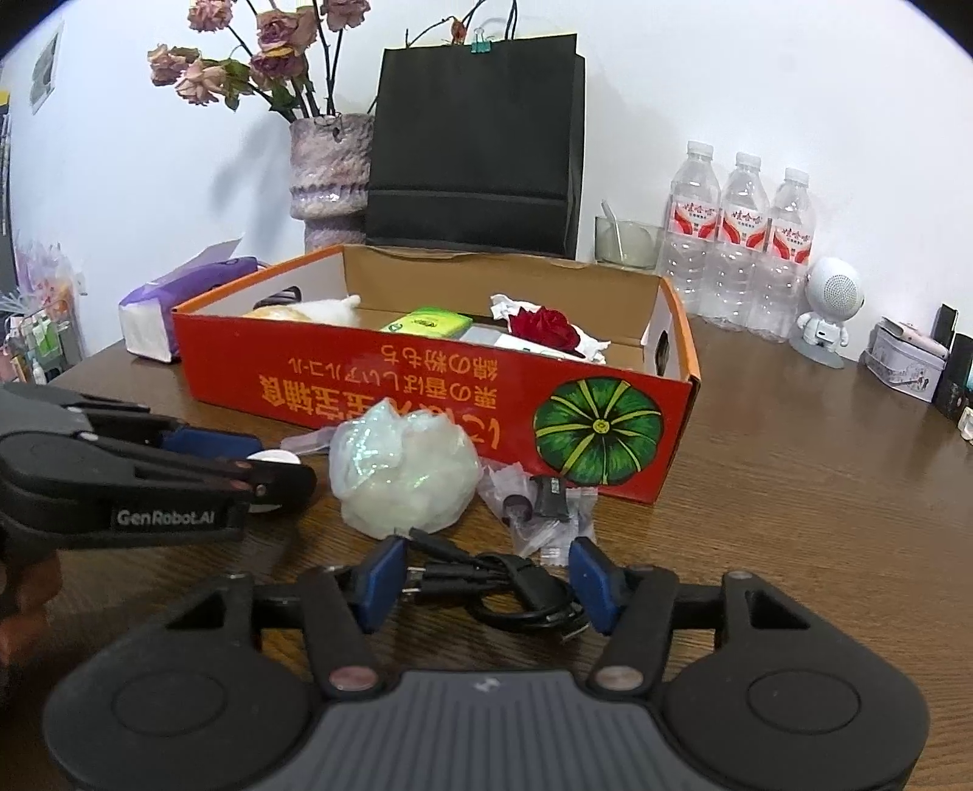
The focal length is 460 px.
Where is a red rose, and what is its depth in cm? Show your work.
Location: (548, 328)
Edges: (511, 316), (579, 337)
Span in pixels = √((579 - 511)² + (337 - 316)²) = 71 px
Real span ≈ 5.2 cm
Depth = focal length × real span / span in pixels = 460 × 5.2 / 71 = 33.7 cm
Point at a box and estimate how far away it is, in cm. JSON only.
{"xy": [606, 426], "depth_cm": 20.2}
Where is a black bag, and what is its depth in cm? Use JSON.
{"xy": [478, 149], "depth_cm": 44.4}
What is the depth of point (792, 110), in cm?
36.3
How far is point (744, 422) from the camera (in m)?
0.305
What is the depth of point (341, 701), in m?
0.051
